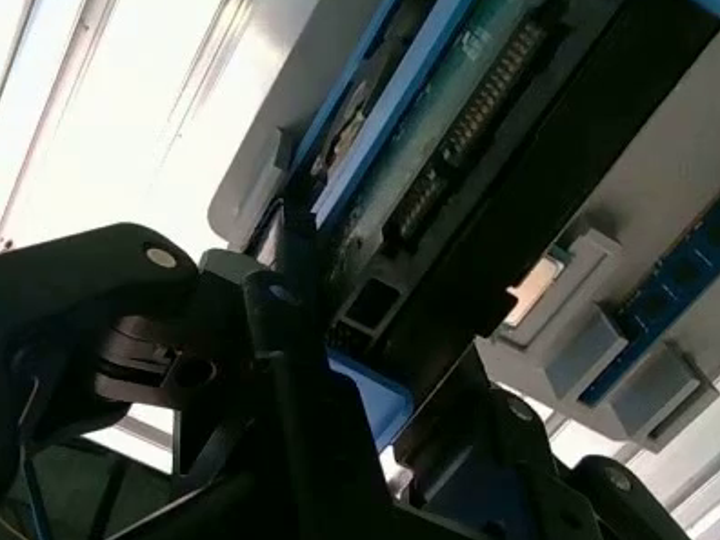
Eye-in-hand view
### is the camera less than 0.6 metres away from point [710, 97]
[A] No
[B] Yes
B

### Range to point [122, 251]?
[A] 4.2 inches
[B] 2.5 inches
A

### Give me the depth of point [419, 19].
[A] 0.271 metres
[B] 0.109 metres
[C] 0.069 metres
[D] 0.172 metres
D

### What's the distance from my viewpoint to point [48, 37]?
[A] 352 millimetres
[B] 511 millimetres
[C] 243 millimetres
C

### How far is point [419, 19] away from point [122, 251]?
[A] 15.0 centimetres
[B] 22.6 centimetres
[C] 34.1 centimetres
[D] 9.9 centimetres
D

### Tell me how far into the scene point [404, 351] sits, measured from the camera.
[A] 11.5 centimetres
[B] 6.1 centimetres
A

